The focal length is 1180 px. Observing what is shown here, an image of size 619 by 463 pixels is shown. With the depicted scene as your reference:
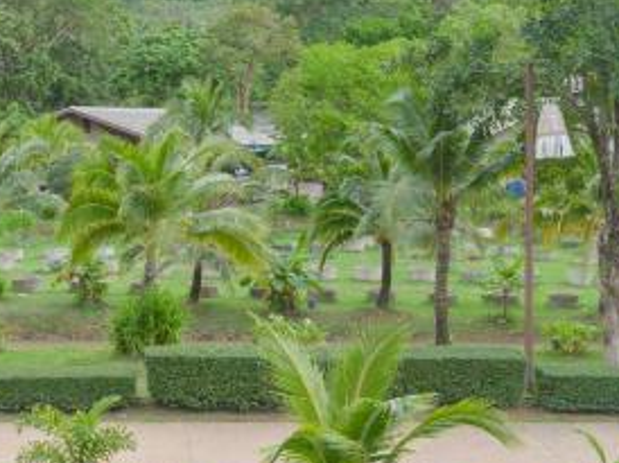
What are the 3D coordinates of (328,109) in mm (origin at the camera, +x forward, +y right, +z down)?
(32095, 519, -3321)

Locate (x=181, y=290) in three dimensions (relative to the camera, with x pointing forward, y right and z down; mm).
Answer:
(22158, -2398, 1099)

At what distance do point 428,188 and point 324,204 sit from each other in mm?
3864

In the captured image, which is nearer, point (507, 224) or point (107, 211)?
point (107, 211)

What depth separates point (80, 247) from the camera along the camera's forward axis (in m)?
16.7

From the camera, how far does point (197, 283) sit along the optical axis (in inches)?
808

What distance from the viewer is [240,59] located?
43665mm

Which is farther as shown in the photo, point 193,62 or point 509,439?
point 193,62

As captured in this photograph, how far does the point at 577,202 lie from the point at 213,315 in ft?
20.8

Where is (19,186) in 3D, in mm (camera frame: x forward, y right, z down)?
(21004, -5248, -805)

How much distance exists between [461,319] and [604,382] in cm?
663

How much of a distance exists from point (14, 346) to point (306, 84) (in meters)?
18.8

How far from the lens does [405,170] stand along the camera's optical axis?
16.7m

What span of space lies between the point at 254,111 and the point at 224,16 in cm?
619

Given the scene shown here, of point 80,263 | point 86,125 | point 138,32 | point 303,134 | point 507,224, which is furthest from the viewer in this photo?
point 138,32

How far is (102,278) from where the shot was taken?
19961 millimetres

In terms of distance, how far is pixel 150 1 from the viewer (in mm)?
67847

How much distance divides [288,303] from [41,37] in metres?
27.5

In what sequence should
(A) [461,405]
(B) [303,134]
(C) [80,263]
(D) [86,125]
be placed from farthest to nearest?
(D) [86,125]
(B) [303,134]
(C) [80,263]
(A) [461,405]

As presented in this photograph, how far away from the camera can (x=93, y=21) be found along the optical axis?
44.5 m

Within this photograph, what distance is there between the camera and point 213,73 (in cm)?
4408

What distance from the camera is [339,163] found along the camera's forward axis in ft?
69.6

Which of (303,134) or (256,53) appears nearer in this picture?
(303,134)
